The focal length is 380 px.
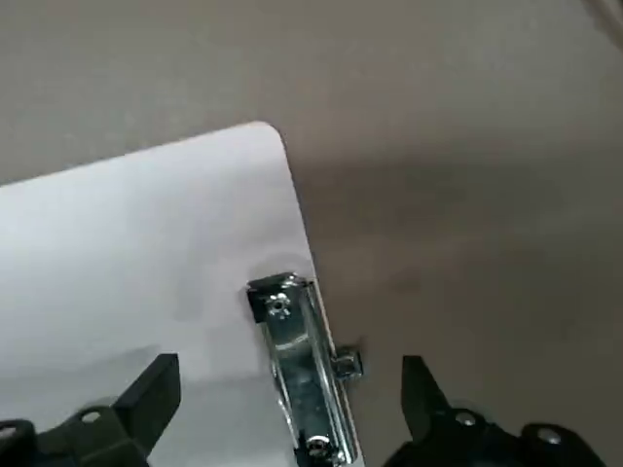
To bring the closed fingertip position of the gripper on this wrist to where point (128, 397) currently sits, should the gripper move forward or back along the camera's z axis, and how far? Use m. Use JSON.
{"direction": "back", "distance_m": 0.048}

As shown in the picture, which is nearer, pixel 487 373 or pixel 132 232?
pixel 132 232

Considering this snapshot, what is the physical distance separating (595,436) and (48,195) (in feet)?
0.904

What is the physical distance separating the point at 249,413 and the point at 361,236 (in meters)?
0.097

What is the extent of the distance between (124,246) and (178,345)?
4.9 centimetres

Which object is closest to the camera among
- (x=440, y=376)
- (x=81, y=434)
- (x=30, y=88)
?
(x=81, y=434)

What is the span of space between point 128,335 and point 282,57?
13.3cm

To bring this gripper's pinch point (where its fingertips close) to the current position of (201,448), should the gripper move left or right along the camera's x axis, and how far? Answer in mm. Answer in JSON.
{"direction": "left", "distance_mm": 44}

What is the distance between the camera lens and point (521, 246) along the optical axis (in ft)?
0.544

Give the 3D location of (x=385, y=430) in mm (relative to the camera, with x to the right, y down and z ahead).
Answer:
(35, 92, 181)

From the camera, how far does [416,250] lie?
16.4 cm

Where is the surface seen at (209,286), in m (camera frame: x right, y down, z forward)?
(-0.044, 0.020, 0.162)

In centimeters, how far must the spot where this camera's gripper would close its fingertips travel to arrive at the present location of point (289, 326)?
1.5

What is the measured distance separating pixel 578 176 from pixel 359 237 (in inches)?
3.87

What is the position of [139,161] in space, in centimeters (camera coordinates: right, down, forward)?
(-6.9, -3.1, 15.0)

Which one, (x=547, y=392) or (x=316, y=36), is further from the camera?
(x=547, y=392)

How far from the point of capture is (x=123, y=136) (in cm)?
14.8

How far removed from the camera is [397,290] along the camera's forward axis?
0.548ft

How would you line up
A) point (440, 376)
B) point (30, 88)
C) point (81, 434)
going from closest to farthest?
point (81, 434) < point (30, 88) < point (440, 376)

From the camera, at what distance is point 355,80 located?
0.488 feet

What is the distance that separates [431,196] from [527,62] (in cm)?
6.5

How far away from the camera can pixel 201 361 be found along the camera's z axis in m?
0.168

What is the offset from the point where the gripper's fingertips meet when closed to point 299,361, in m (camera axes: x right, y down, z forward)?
(0.002, 0.003, 0.010)

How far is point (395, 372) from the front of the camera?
175 millimetres

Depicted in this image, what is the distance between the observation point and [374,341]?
17.1 cm

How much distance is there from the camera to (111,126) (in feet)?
0.483

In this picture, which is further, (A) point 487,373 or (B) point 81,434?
(A) point 487,373
